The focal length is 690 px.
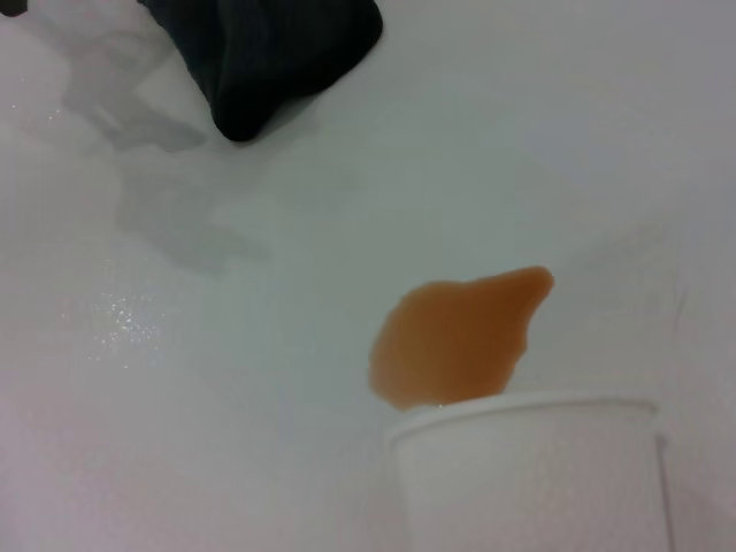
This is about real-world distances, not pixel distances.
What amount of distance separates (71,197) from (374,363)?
145mm

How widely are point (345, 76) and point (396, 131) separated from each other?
38 mm

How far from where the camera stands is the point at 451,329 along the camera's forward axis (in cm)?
24.1

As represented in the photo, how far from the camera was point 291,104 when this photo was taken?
0.30 meters

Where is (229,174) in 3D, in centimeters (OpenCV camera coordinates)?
(-5.9, -4.2, 28.3)

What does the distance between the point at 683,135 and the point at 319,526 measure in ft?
0.65

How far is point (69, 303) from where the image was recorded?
261 mm

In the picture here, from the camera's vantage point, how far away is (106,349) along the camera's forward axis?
25.0cm

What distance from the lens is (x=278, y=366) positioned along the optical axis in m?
0.24

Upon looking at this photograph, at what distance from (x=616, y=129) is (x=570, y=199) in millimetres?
38

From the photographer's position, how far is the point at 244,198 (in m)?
0.28

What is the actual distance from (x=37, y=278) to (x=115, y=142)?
0.222ft

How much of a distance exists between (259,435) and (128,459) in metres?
0.04

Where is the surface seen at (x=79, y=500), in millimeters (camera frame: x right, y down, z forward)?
(-94, 71, 225)

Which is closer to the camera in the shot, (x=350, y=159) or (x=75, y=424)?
(x=75, y=424)

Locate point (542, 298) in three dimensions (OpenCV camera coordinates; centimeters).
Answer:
(5.8, 0.7, 24.4)

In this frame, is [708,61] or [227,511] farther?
[708,61]

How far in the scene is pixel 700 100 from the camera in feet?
0.91

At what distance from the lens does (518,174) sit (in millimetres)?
270

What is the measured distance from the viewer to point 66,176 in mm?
291

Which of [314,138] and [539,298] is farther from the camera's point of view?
[314,138]
